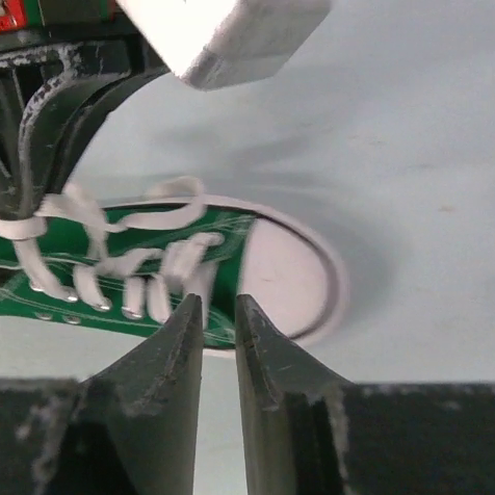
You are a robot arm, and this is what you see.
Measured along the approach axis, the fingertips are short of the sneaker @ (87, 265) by 0.061 m.
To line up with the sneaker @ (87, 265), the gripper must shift left.
